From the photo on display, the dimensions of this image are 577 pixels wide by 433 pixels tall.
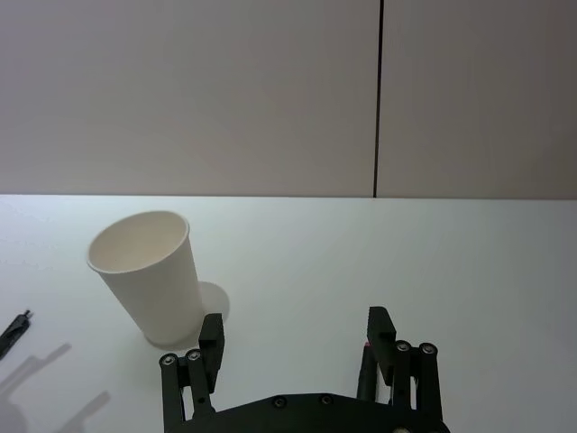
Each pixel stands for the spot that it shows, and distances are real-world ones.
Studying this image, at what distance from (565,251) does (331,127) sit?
304 mm

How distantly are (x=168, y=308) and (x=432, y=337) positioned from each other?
0.243m

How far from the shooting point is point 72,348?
36.6cm

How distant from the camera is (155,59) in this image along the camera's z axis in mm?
458

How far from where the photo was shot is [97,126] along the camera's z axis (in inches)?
21.04

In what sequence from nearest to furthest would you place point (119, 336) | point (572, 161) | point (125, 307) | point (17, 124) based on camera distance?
point (125, 307), point (119, 336), point (572, 161), point (17, 124)

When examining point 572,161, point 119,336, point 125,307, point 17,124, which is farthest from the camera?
point 17,124

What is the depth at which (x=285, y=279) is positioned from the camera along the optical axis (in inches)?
16.10

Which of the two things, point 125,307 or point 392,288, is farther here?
point 392,288

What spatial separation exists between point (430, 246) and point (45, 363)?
17.07 inches

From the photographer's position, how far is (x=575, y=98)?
0.391 metres

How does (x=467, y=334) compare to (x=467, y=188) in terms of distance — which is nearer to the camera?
(x=467, y=334)

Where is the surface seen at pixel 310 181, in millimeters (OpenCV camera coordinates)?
(36, -52, 529)

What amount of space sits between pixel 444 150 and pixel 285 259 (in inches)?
9.91

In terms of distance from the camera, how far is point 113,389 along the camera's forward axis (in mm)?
324

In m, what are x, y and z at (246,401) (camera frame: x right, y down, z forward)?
(-0.034, 0.158, 0.301)

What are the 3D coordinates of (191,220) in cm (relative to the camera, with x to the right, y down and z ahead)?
(-13.9, 0.5, 52.1)

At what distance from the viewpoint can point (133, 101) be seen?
1.637 feet

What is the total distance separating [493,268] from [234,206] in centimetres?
34.6

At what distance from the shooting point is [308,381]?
0.310 meters

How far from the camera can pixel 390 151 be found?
477 millimetres

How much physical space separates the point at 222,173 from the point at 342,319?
30.0cm

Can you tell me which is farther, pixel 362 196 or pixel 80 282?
pixel 362 196
